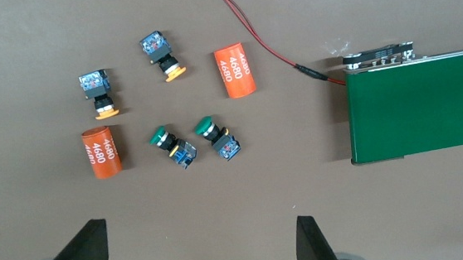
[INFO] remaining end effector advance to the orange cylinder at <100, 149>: 36 centimeters
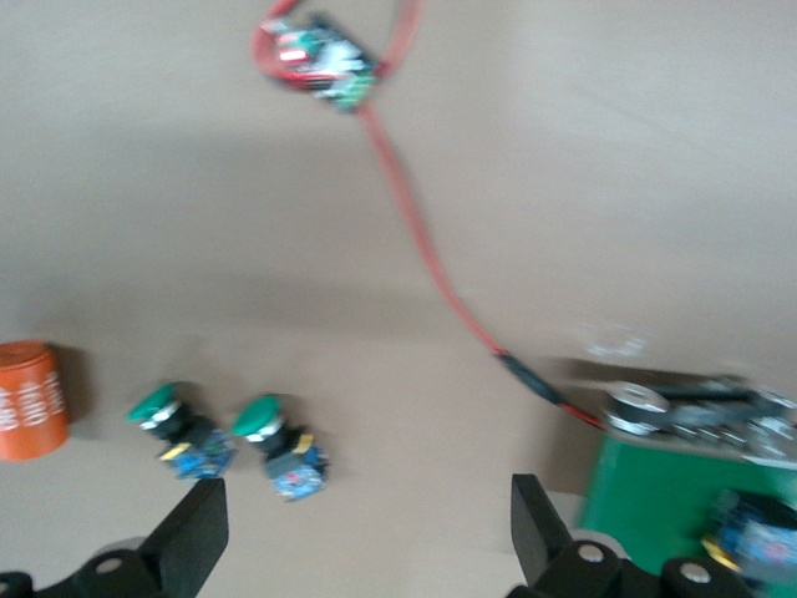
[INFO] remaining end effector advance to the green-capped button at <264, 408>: 19 centimeters
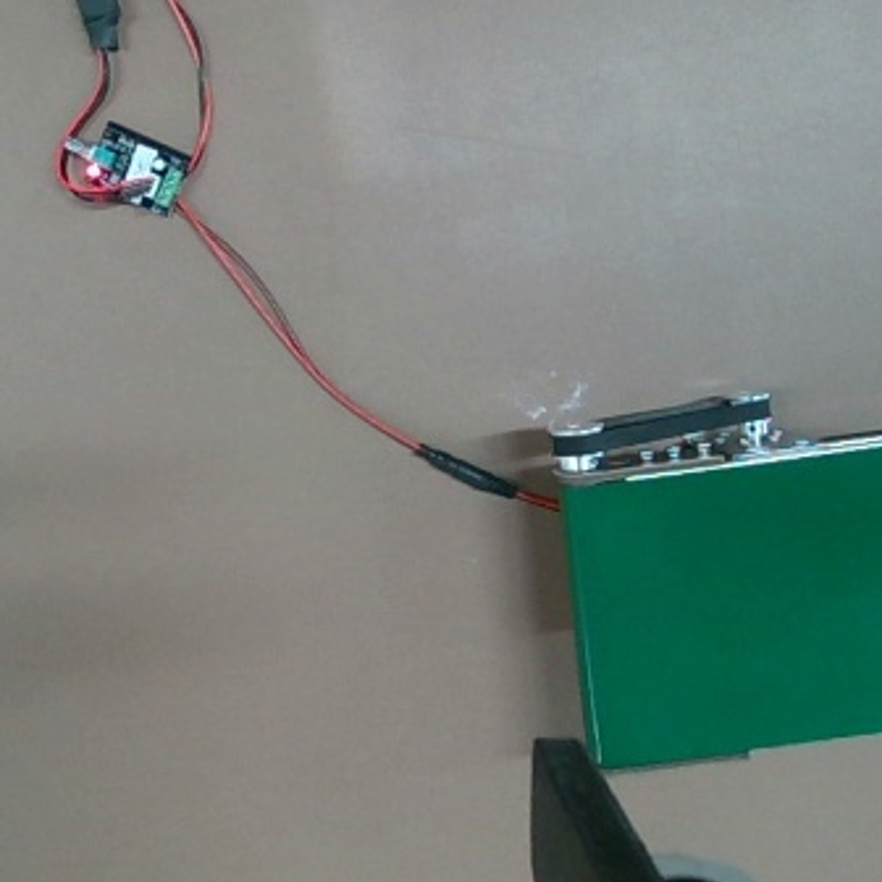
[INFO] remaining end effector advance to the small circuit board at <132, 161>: 39 centimeters
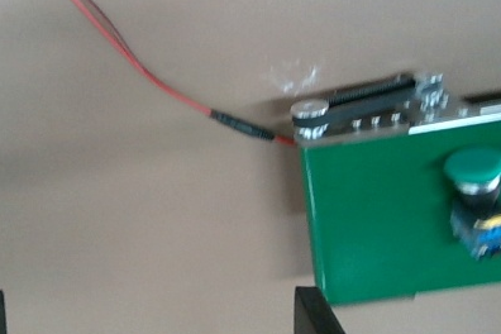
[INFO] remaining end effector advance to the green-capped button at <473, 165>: 20 centimeters
